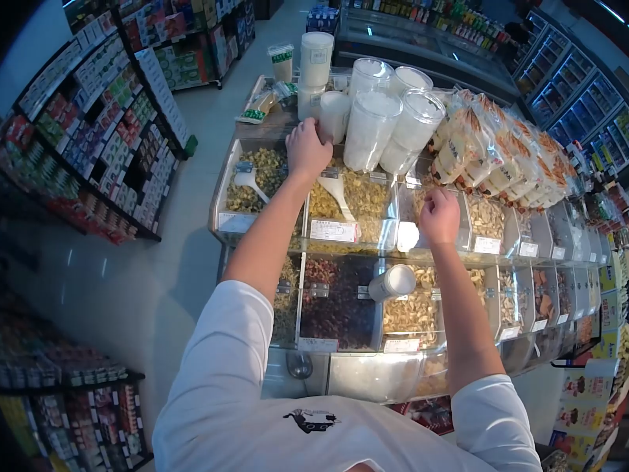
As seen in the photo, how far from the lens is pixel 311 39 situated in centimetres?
36.4

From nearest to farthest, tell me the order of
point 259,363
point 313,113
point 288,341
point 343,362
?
point 259,363
point 313,113
point 288,341
point 343,362

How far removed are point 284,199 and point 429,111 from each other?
12.36 inches

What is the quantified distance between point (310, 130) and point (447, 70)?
271.0 cm

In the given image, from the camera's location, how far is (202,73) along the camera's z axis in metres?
2.087

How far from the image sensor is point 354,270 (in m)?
0.633

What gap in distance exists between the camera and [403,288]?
454 millimetres

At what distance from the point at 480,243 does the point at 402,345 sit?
32.1 cm

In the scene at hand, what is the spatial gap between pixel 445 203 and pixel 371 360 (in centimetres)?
60.7

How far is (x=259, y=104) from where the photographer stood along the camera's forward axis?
23.71 inches

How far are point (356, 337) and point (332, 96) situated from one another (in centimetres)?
56.9

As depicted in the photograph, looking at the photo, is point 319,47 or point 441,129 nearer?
point 319,47

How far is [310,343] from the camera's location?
52.3cm

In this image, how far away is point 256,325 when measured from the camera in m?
0.286

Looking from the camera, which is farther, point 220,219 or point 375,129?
point 220,219

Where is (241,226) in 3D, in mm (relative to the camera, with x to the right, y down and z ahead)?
(-151, -19, 485)

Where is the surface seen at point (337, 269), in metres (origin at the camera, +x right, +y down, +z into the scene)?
(0.060, 0.088, 0.623)

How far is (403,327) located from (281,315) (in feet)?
1.038

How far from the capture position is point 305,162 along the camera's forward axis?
17.81 inches

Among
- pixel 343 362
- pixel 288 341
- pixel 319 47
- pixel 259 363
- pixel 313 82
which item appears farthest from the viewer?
pixel 343 362

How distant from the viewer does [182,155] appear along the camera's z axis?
1.868 metres

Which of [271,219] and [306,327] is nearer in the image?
[271,219]

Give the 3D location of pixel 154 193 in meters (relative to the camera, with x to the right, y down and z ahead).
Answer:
(-1.239, -0.330, 1.551)
